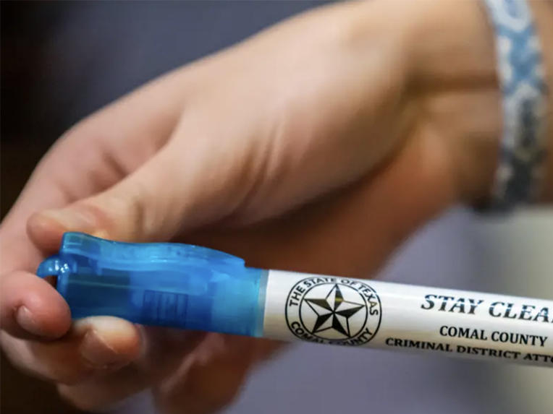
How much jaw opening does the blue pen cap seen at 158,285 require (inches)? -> 0.7 in
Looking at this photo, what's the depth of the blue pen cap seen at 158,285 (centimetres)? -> 22.6 cm
